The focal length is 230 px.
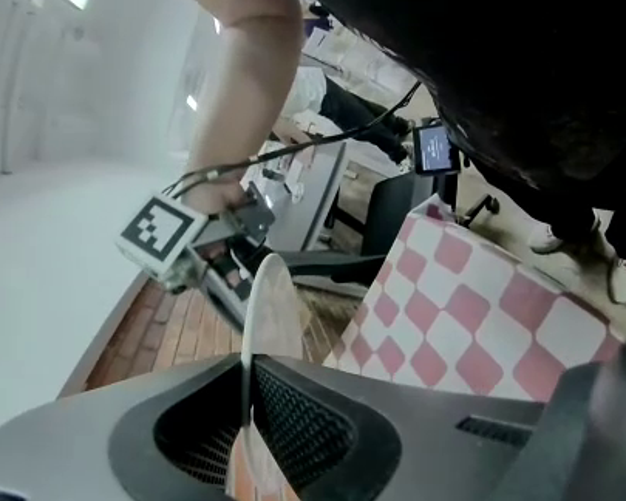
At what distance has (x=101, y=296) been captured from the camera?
1.541 feet

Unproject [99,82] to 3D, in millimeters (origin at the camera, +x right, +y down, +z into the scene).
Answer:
(-2160, -1863, 1472)

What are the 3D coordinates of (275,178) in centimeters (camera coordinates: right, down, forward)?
(-30.3, -62.5, 196.5)

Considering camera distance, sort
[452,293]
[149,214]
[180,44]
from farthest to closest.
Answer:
[180,44] → [452,293] → [149,214]

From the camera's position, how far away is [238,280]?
212mm

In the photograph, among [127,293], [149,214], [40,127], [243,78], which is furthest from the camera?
[40,127]

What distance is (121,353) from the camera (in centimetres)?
48.8

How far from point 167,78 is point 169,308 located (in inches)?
109.96

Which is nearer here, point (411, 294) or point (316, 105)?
point (411, 294)

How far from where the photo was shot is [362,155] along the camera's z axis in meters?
1.18

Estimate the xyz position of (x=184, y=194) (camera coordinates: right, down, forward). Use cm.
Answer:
(-13.0, -5.9, 21.1)

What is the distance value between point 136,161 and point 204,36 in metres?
1.80

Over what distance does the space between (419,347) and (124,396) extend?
1.817 feet

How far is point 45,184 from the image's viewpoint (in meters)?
0.80

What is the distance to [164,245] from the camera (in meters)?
0.17

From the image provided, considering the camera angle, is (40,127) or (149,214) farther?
(40,127)

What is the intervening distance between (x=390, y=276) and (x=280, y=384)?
59.0 centimetres

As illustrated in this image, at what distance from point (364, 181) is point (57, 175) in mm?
2602

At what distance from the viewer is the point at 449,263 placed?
0.49 metres

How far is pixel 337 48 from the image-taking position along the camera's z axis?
7.231ft

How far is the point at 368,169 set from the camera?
1.22 meters

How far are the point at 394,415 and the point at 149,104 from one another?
321.4cm

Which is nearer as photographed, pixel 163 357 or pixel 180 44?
pixel 163 357
